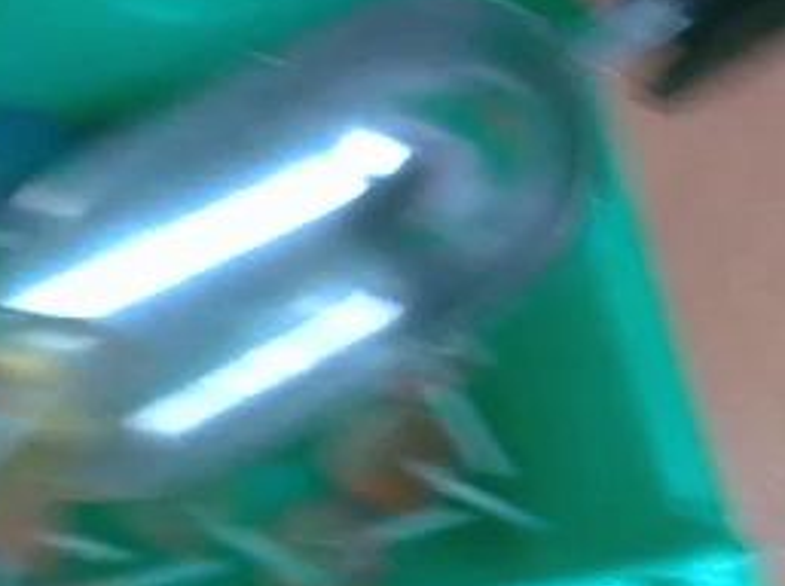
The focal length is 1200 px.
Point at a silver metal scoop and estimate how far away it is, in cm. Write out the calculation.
Position in the image: (264, 248)
Edge pixels: (73, 353), (588, 93)
Size in the image = sqrt((588 - 73)^2 + (353 - 93)^2) = 577 px
Actual size ≈ 9.8 cm
Depth = focal length * actual size / size in the image = 1200 * 9.8 / 577 = 20.4 cm
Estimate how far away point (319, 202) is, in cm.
20.7
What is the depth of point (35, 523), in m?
0.19
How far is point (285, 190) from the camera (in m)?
0.20
